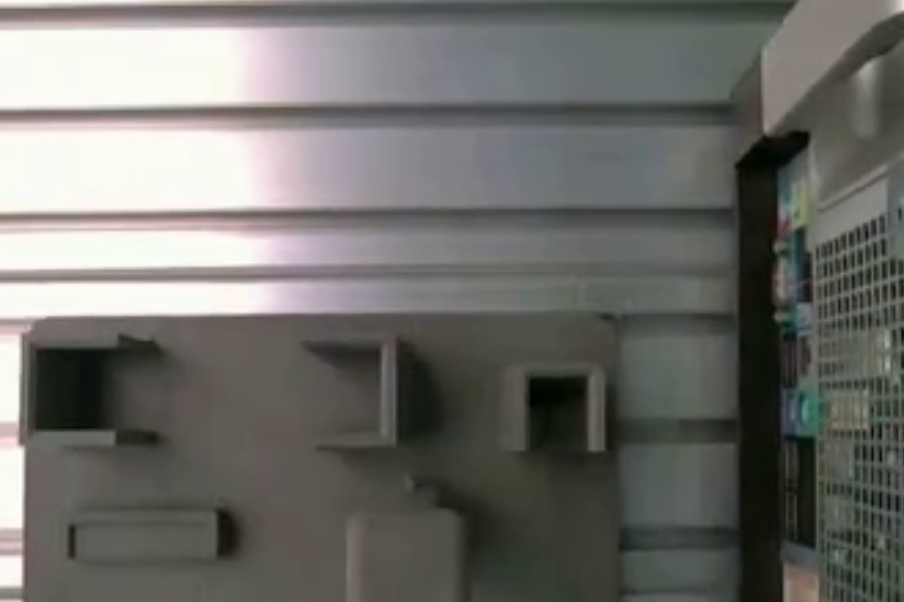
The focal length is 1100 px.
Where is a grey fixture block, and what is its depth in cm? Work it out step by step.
Position in the image: (284, 512)
Endpoints: (26, 600), (616, 594)
Apparent size = √((616 - 26)² + (600 - 594)²) = 590 px
Real size ≈ 21.6 cm
Distance from the camera = focal length × real size / apparent size = 1100 × 21.6 / 590 = 40.3 cm
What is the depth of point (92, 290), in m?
0.41
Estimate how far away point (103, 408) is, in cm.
40.2
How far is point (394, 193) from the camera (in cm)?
41.2
